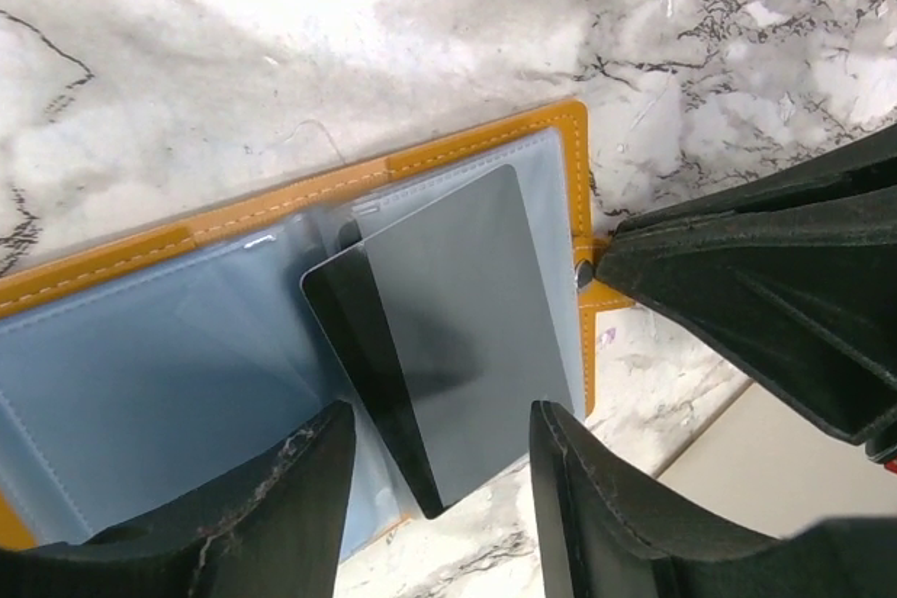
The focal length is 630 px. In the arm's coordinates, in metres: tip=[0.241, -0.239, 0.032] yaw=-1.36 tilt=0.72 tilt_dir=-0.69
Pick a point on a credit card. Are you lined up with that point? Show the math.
Credit card: at (465, 328)
Going straight down, the gripper lands at: (424, 397)
Error right in the image ≈ 0.013 m
Error up in the image ≈ 0.016 m
Image right, in the arm's axes = (cos(yaw), sin(yaw)) = (cos(-1.36), sin(-1.36)) = (0.209, -0.978)
Image up, in the arm's axes = (-sin(yaw), cos(yaw)) = (0.978, 0.209)
Move = error right · image right + error up · image up = 0.013 · (0.209, -0.978) + 0.016 · (0.978, 0.209) = (0.018, -0.009) m
Goal = tip + move = (0.241, -0.239) + (0.018, -0.009) = (0.259, -0.248) m
Distance to move = √(0.018² + (-0.009)²) = 0.02012 m
Lined up (within 0.02 m)? 0.02012 ≥ 0.02, so no
